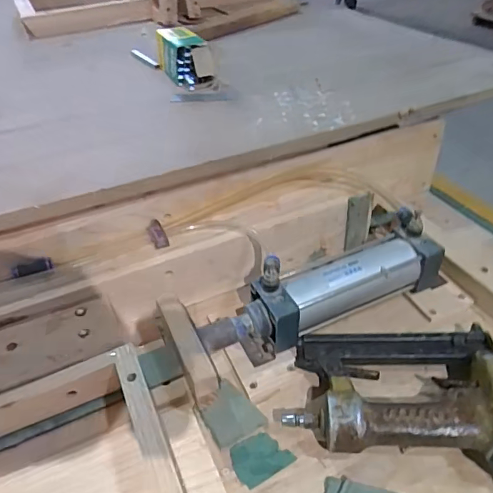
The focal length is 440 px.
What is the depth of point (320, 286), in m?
0.458
